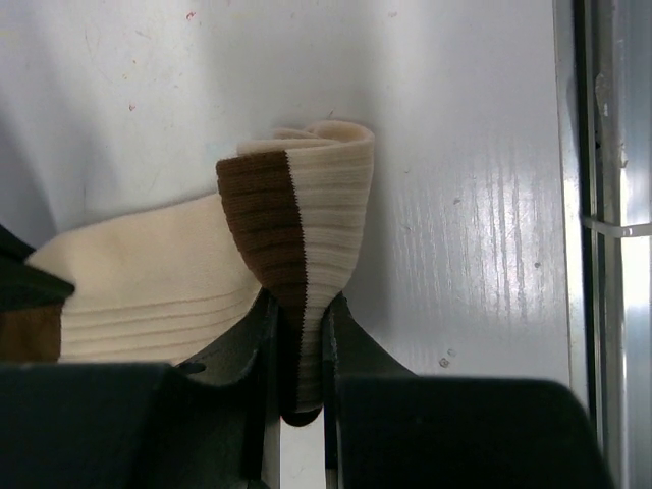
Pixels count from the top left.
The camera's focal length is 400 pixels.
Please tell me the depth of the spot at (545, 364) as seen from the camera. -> It's 14.8 cm away.
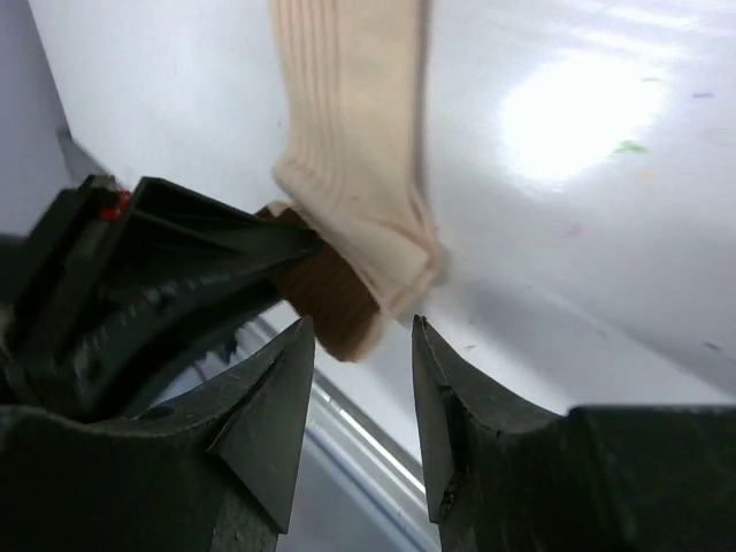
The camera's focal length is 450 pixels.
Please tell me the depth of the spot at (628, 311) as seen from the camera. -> It's 14.4 cm away.
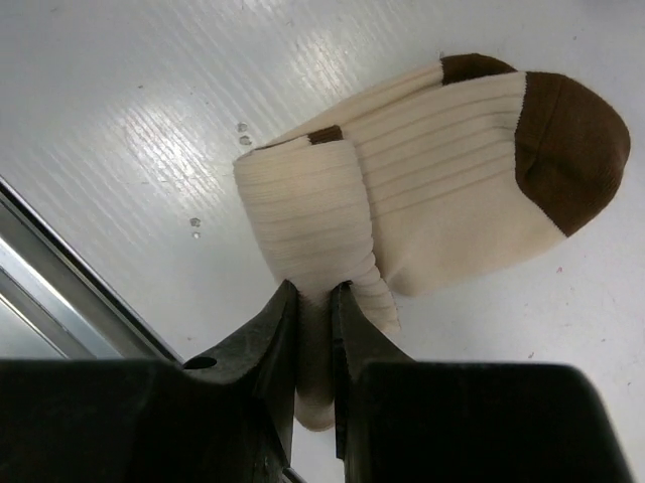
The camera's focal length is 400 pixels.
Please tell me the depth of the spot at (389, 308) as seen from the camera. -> It's 15.2 cm away.
